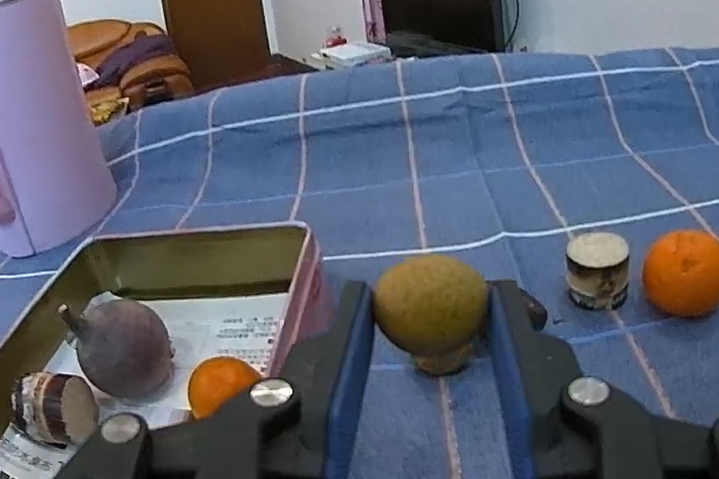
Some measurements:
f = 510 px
### Suppose the purple fruit at column 123, row 347 were placed in the round yellow-brown fruit at column 427, row 298's spot. Would it appear larger in the camera image than it does now?
yes

### Towing the orange at column 685, row 268 and the round yellow-brown fruit at column 427, row 298 away from the lens together, is the round yellow-brown fruit at column 427, row 298 the trailing one?
yes

### If the orange at column 685, row 268 were moved slightly leftward in the frame, would it get farther from the pink kettle at column 22, row 171 in the image?
no

### Which arrow key, right or left, moves a cursor on this image from the round yellow-brown fruit at column 427, row 298 toward the purple fruit at column 123, row 347?
left

### Suppose the round yellow-brown fruit at column 427, row 298 is pushed on its right side, camera view. Does it slide toward the purple fruit at column 123, row 347?
yes

### Moving the purple fruit at column 123, row 347 and the pink kettle at column 22, row 171 only sideways so that one eclipses the other as seen from the camera, which gets eclipsed, the pink kettle at column 22, row 171 or the purple fruit at column 123, row 347?
the pink kettle

